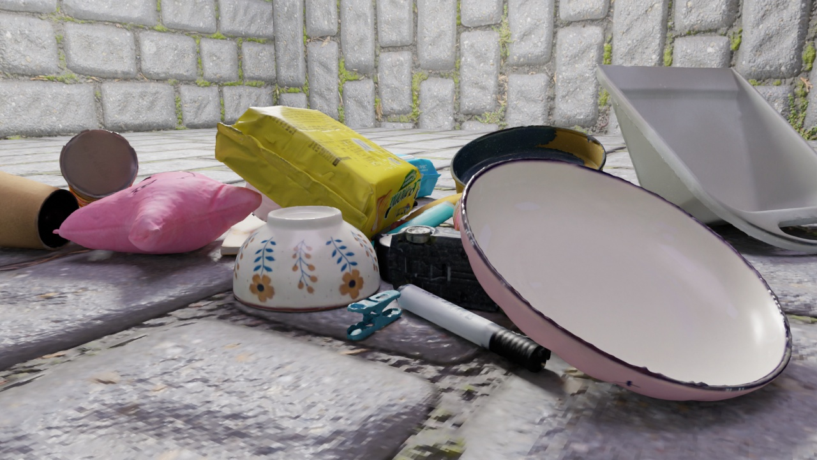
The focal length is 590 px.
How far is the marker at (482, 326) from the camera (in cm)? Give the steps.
Edge pixels: (398, 290), (545, 362)
True size across the view ≈ 10.3 cm
Size in the image = √((545 − 398)² + (362 − 290)²) = 164 px
Distance = focal length × true size / size in the image = 590 × 10.3 / 164 = 37.1 cm
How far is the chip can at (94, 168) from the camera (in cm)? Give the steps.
Edge pixels: (63, 178), (133, 148)
True size across the view ≈ 8.6 cm
Size in the image = √((133 − 63)² + (178 − 148)²) = 76 px
Distance = focal length × true size / size in the image = 590 × 8.6 / 76 = 66.8 cm
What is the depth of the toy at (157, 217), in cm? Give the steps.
Edge pixels: (66, 218), (257, 208)
True size across the view ≈ 17.9 cm
Size in the image = √((257 − 66)² + (218 − 208)²) = 191 px
Distance = focal length × true size / size in the image = 590 × 17.9 / 191 = 55.3 cm
